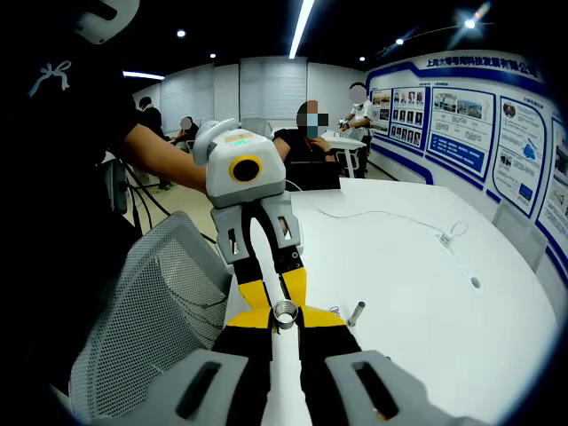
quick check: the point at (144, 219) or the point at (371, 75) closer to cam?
the point at (144, 219)

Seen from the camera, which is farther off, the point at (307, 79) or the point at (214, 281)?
the point at (307, 79)

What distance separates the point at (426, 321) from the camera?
23.5 centimetres

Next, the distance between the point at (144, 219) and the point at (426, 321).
287.9 centimetres

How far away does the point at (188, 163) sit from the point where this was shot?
26.0 centimetres

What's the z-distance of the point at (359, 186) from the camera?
76.8 centimetres

